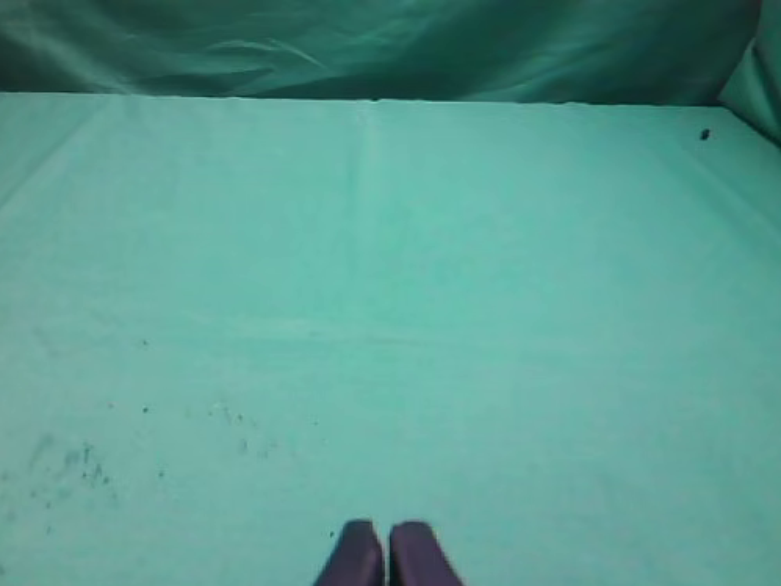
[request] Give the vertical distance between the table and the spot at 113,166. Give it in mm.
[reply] 0 mm
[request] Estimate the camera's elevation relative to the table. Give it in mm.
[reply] 236 mm
